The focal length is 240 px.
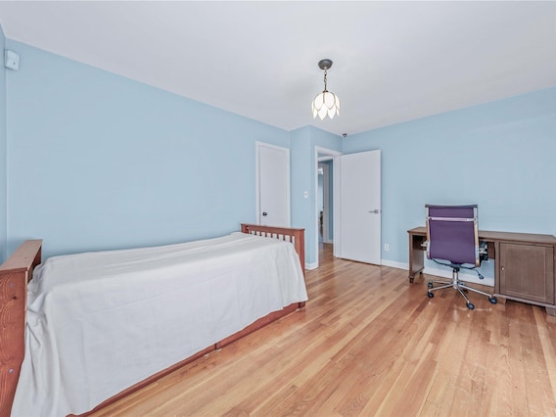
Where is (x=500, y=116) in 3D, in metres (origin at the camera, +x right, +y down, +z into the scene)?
(2.73, -1.12, 2.88)

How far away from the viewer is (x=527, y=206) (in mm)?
2723

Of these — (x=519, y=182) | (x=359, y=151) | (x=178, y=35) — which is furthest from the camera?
(x=359, y=151)

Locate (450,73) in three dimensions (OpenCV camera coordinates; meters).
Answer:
(1.67, -1.30, 2.28)

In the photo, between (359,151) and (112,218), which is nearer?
(112,218)

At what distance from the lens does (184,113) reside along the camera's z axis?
280 cm

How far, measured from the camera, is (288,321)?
222 centimetres

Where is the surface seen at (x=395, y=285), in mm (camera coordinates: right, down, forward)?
(1519, 985, 3050)

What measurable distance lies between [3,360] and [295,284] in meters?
1.87

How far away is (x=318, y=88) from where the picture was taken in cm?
257

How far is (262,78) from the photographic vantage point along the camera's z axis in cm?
239

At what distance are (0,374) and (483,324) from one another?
3184 mm

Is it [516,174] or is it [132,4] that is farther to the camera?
[516,174]

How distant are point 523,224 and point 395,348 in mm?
2403

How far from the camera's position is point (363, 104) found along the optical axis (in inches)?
118

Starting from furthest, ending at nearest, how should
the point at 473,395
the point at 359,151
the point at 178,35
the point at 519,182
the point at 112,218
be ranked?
the point at 359,151
the point at 519,182
the point at 112,218
the point at 178,35
the point at 473,395

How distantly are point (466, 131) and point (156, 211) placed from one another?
3.96 m

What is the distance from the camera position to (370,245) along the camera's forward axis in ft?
13.2

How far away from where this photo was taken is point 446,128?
3296 mm

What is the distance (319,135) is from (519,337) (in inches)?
131

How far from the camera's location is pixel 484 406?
48.7 inches

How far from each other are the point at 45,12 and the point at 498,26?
308 cm

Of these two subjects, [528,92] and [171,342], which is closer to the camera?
[171,342]
